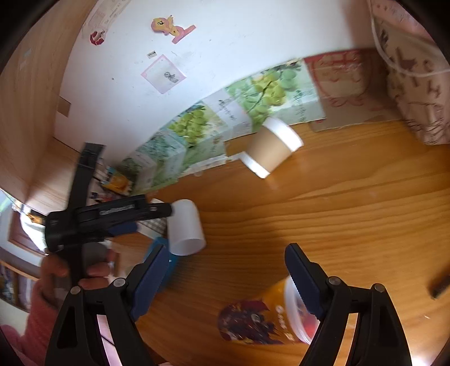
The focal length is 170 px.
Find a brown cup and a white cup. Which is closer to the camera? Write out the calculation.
Brown cup: at (270, 149), depth ≈ 23.4 cm
White cup: at (186, 225), depth ≈ 28.0 cm
Compare the depths: 23.4 < 28.0
Answer: brown cup
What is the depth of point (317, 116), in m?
0.257
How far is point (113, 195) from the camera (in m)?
0.586
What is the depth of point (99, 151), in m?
0.165
